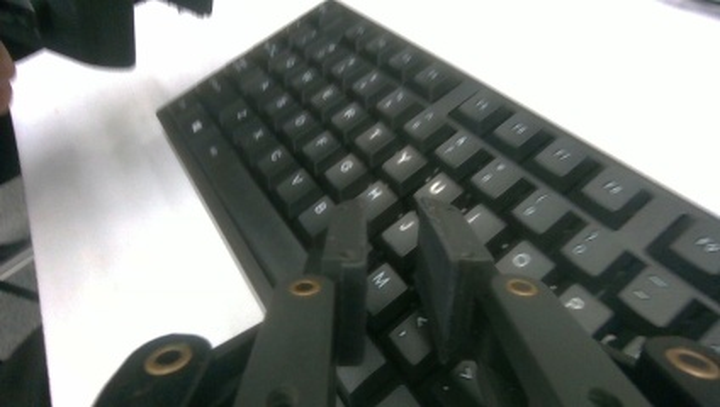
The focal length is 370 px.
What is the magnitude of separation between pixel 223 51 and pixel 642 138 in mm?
249

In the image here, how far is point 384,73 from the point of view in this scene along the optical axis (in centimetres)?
18.0

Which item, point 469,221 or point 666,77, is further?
point 666,77

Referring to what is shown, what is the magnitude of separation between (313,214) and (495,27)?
0.16 meters

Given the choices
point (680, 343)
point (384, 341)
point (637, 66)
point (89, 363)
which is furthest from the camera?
point (637, 66)

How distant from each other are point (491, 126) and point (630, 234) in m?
0.06

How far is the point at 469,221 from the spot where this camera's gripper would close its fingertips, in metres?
0.03

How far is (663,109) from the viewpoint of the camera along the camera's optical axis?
159 mm

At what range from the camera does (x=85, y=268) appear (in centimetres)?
17.6

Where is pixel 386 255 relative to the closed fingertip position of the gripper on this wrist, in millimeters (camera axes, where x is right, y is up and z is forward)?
(1, -12, 18)

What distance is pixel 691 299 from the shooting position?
0.10 m

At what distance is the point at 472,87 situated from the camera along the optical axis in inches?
6.32

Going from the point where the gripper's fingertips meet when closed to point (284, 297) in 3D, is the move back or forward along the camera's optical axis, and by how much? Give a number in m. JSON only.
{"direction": "back", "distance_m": 0.046}

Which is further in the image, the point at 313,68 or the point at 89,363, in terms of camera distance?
the point at 313,68

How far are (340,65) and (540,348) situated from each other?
0.16 m

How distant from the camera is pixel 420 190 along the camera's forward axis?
0.14 m

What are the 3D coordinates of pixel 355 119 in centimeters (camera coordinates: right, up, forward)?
(-0.2, 3.7, 16.3)

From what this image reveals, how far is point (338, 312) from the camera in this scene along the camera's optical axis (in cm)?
7.3

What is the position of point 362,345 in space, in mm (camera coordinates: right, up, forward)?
(1, -30, 78)

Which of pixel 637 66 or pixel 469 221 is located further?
pixel 637 66

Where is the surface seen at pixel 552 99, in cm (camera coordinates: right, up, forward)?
(9.2, 5.0, 17.4)

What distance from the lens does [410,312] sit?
115mm

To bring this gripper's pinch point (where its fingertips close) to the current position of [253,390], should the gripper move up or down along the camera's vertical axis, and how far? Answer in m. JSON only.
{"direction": "down", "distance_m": 0.018}

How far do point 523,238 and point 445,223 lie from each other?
0.05 meters

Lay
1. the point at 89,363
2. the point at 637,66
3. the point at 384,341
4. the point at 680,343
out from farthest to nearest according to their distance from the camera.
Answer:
the point at 637,66 → the point at 89,363 → the point at 384,341 → the point at 680,343

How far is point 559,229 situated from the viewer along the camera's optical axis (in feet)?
0.38

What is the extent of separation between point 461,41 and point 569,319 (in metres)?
0.19
